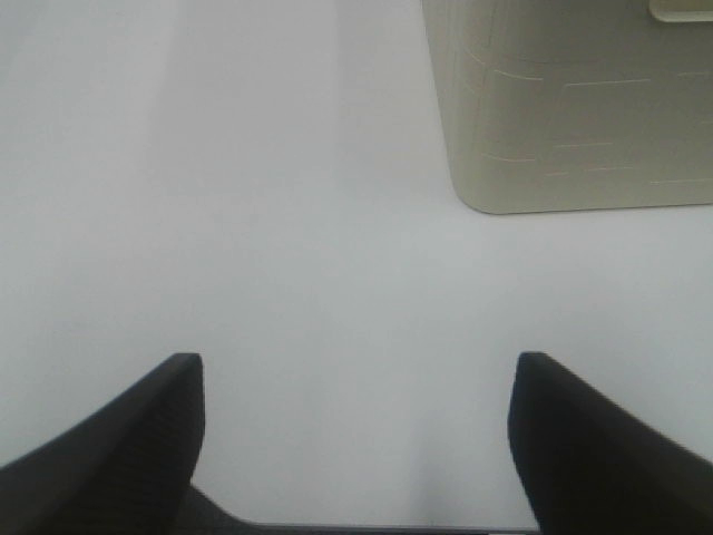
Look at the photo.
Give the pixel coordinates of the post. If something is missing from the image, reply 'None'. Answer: None
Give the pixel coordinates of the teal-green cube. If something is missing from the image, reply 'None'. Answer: None
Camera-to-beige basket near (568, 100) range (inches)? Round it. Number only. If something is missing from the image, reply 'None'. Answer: 12
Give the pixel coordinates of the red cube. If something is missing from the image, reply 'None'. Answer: None
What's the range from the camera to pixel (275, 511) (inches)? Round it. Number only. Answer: 12
